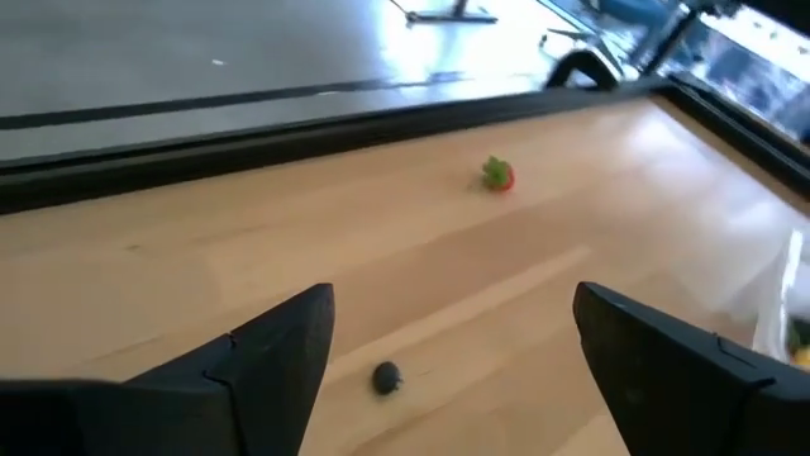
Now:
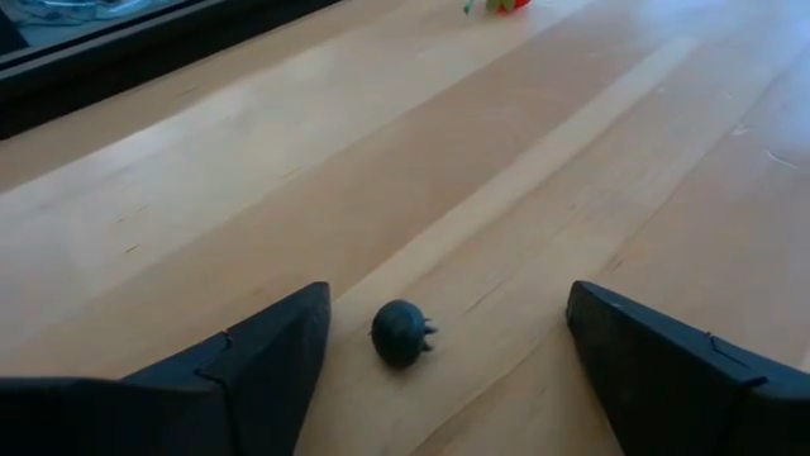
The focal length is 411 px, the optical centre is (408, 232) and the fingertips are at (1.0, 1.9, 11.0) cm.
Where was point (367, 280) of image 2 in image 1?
[371, 344]
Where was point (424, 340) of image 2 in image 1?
[397, 384]
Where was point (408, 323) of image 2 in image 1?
[392, 373]
